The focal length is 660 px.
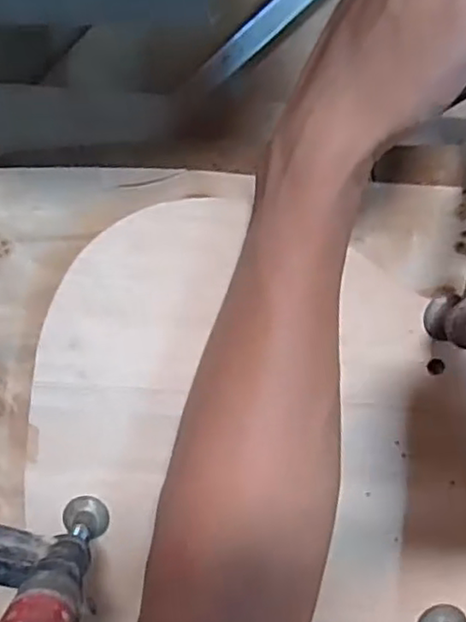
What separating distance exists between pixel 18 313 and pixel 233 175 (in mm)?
137

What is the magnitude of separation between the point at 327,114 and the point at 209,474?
0.161m

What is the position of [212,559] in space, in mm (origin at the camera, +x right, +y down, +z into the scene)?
(-9, 110, 280)

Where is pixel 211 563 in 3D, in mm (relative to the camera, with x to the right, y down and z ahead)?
(-9, 111, 280)

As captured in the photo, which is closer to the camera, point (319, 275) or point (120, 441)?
point (319, 275)

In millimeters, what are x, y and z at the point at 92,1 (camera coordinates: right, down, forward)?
(-52, -113, 251)

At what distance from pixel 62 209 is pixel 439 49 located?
0.660 ft

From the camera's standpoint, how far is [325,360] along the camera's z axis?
301mm

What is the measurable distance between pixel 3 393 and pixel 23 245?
0.083 metres

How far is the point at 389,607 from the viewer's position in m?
0.363

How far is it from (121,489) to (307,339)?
138 millimetres

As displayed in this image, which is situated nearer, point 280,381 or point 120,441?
point 280,381

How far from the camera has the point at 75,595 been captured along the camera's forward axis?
263mm

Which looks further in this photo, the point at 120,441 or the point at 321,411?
the point at 120,441

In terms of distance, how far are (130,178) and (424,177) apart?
0.156 meters

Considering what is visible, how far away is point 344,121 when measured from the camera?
0.891ft

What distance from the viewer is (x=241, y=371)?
292 mm

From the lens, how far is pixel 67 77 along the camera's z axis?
1.511 feet

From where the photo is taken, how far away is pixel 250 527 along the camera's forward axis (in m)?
0.283

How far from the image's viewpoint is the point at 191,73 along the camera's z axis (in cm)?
46.5

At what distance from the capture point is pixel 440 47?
255mm
